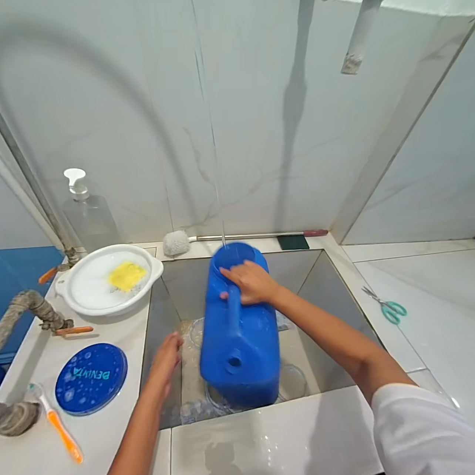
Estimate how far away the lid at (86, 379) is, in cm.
44.1
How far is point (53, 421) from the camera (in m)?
0.38
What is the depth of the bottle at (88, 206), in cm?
56.5
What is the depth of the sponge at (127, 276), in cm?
55.7
